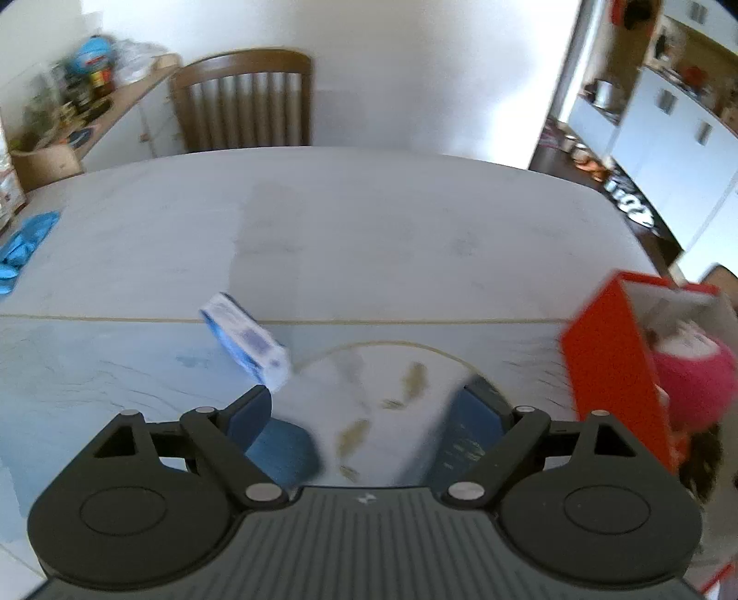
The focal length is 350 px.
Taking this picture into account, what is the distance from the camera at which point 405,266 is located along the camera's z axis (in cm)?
35.0

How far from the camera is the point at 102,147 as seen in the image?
514 mm

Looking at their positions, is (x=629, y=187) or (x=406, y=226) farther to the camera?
(x=629, y=187)

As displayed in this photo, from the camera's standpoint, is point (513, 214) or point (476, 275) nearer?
point (476, 275)

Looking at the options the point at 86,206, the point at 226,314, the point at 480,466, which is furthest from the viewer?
the point at 86,206

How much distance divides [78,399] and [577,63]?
325.4cm

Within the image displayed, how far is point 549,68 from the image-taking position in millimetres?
855

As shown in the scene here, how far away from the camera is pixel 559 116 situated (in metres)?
2.318

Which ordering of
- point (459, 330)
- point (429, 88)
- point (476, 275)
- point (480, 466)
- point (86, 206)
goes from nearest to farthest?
point (480, 466) → point (459, 330) → point (476, 275) → point (86, 206) → point (429, 88)

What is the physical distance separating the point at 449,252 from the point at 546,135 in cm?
265.2

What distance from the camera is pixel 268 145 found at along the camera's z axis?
1025 millimetres

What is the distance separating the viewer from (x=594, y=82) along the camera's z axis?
1.881m

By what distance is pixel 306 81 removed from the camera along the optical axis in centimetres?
83.2

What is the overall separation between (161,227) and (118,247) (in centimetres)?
6.3

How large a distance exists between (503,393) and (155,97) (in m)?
1.042

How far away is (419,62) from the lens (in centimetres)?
88.5

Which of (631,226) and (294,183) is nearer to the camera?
(294,183)

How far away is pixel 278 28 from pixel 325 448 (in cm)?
109.8

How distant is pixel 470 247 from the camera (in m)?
0.372

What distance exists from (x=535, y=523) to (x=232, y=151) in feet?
1.811

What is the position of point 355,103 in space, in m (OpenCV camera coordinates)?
(-0.033, -0.677, 1.000)

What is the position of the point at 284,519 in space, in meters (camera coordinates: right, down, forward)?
(-0.014, 0.037, 0.051)

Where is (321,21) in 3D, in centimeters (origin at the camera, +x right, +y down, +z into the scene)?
(-13.1, -84.9, 75.6)
